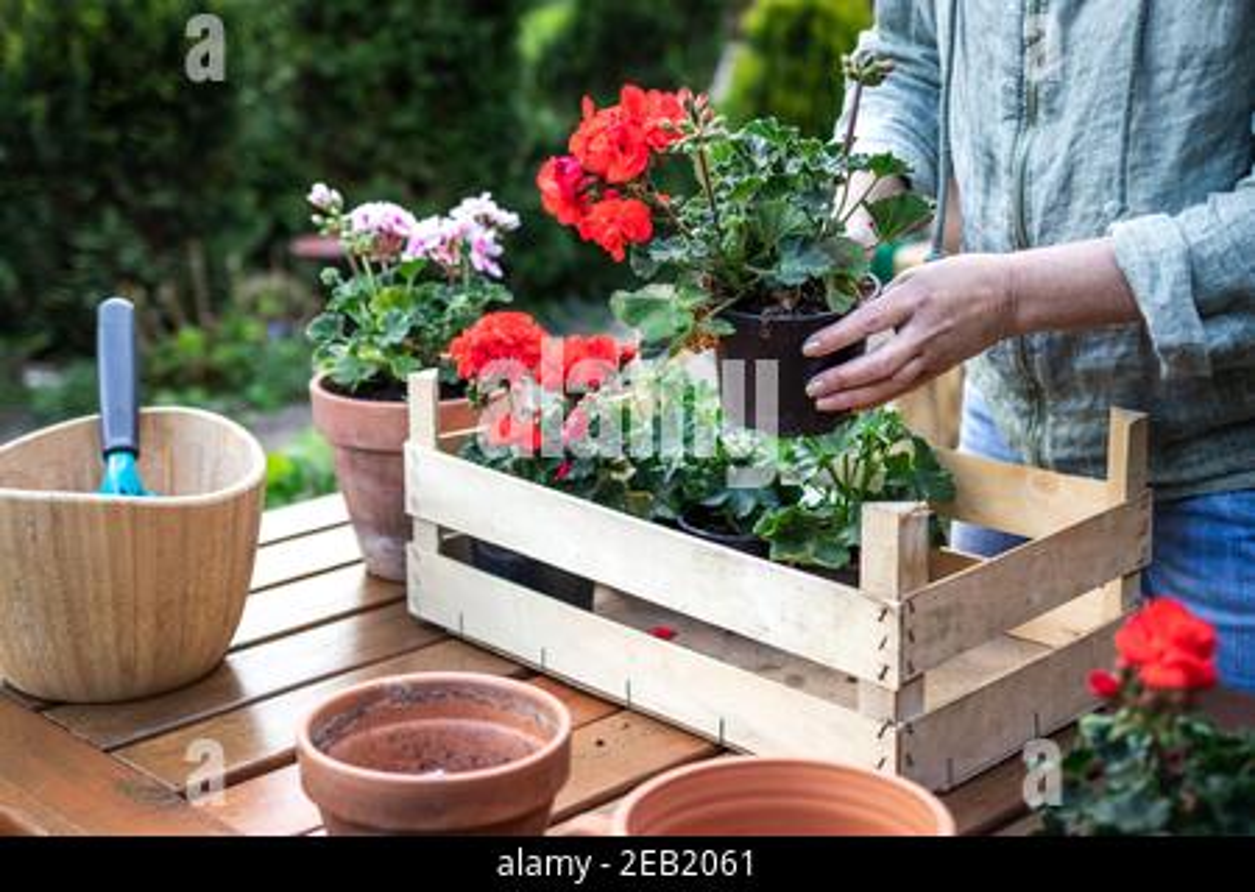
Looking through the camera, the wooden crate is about 1.93 meters away.
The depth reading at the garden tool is 2.19 meters.
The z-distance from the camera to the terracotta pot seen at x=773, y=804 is 1.63 meters.
